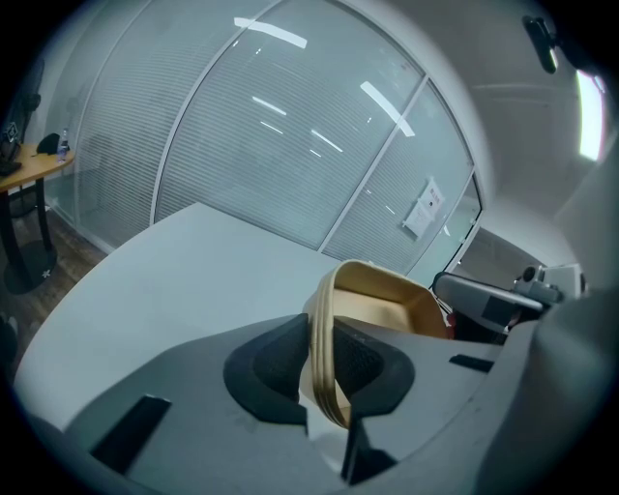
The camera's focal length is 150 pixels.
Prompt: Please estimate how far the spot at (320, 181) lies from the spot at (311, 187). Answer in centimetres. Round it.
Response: 6 centimetres

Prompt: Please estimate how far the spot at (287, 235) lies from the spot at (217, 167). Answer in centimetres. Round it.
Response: 55 centimetres

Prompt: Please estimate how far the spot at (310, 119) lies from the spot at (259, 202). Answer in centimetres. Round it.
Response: 53 centimetres

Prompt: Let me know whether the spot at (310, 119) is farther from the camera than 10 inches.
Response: yes

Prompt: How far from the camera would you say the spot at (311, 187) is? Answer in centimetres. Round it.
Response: 80 centimetres

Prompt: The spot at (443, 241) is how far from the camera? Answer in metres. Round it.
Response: 1.34 metres

